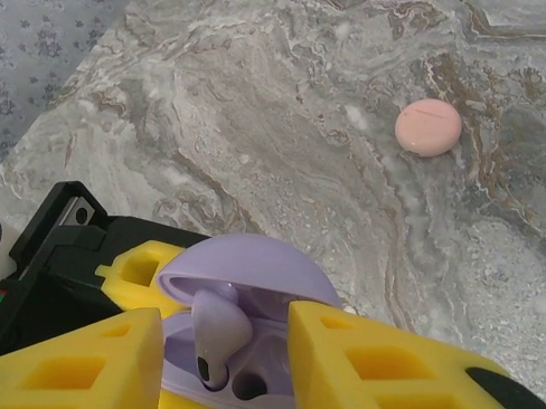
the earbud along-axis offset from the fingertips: 0.4in.
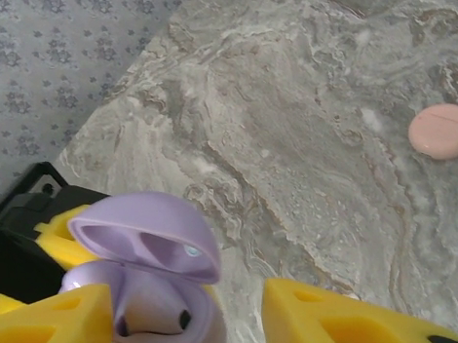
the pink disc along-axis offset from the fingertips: 8.7in.
